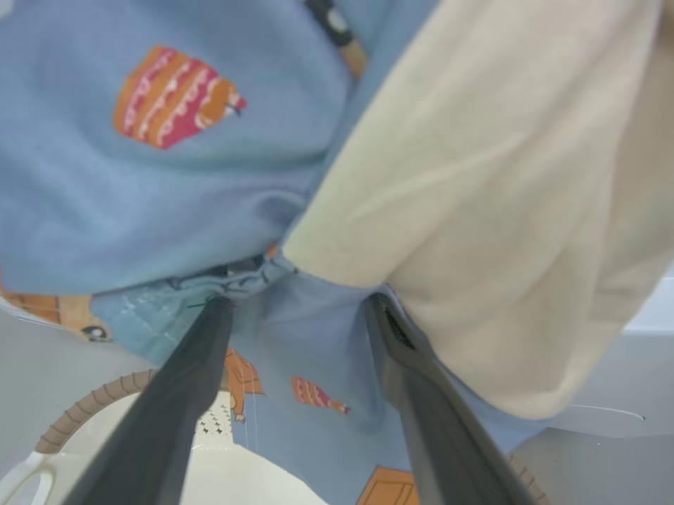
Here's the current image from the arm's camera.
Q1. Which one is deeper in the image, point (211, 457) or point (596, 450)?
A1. point (596, 450)

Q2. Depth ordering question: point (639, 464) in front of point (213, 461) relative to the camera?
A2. nope

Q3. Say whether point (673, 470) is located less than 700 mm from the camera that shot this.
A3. yep

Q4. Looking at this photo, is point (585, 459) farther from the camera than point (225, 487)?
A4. yep

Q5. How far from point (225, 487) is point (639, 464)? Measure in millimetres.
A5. around 381 mm

